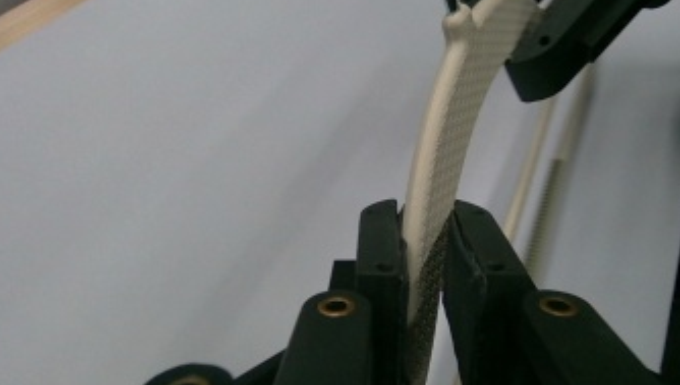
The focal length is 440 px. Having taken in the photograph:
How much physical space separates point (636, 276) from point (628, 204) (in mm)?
45

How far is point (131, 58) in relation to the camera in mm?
361

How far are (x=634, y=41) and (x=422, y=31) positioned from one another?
16.0cm

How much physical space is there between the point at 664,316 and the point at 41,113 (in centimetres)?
40.1

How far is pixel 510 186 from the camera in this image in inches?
9.79

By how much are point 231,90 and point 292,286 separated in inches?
6.51

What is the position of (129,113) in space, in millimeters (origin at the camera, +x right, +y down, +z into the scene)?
(-144, -54, 320)

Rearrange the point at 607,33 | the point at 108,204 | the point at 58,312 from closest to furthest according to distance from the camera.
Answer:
the point at 607,33 < the point at 58,312 < the point at 108,204

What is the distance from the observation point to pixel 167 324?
217mm

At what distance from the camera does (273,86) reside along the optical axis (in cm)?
32.4

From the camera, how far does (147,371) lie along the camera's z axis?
0.204 meters

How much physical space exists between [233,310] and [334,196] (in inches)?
3.28

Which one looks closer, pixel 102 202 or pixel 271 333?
pixel 271 333

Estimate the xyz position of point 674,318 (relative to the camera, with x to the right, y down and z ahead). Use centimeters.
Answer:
(23.8, 9.0, 28.9)

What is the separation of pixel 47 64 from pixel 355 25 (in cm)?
24.0

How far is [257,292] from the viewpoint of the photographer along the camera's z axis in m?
0.224

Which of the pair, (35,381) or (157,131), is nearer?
(35,381)

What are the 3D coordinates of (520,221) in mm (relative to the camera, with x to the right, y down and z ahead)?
(99, 16, 234)

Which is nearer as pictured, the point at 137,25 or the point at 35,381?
the point at 35,381

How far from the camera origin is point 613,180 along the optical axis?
0.799 ft

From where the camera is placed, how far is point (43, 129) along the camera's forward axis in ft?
1.038

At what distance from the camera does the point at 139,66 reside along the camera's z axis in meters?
0.352

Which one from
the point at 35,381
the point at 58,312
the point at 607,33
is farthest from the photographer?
the point at 58,312
